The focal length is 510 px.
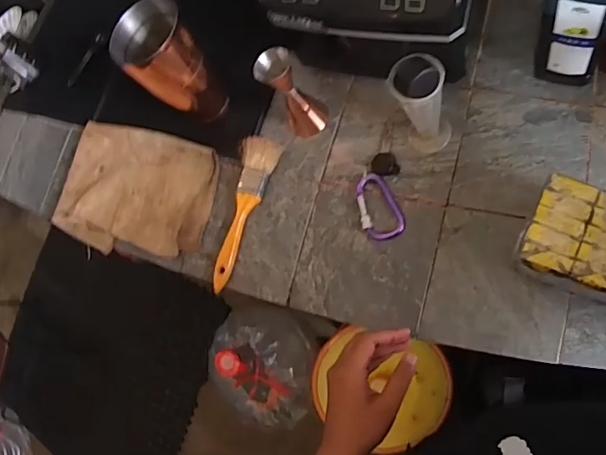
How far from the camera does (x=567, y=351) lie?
46.6 cm

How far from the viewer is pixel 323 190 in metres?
0.597

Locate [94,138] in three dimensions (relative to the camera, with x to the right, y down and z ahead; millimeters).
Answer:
(-318, -118, 719)

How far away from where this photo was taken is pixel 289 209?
60.3cm

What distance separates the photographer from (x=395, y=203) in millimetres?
560

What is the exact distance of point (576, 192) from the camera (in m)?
0.432

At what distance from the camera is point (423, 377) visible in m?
1.010

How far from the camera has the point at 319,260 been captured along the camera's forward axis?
1.892 feet

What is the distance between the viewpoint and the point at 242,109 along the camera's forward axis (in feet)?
3.551

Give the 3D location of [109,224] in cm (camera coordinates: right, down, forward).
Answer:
(-26.9, 0.6, 67.7)

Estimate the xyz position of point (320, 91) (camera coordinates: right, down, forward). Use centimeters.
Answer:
(2.0, -17.0, 63.2)

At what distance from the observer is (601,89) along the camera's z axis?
0.512 metres

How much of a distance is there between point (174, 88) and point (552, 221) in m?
0.443
